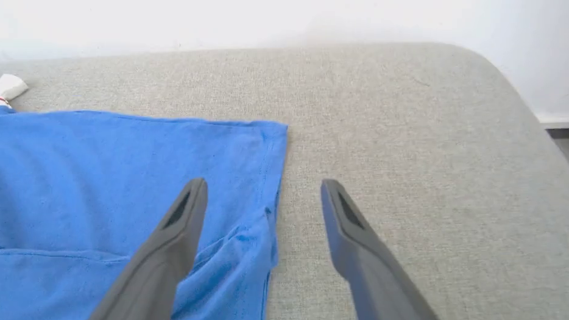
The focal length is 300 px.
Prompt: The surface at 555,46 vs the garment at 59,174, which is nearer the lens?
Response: garment at 59,174

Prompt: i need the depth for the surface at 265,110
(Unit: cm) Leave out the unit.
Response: 31

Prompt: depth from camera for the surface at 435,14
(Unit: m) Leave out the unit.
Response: 0.49

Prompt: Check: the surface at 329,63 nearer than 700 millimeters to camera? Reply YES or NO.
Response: YES

